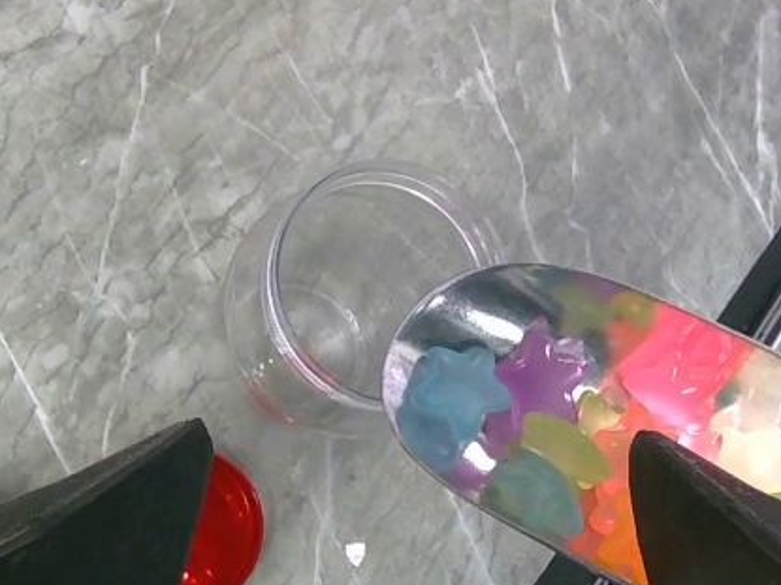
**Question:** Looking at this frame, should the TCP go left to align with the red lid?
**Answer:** Yes

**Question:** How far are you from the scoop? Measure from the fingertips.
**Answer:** I estimate 3.5cm.

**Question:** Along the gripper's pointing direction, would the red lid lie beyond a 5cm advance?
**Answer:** No

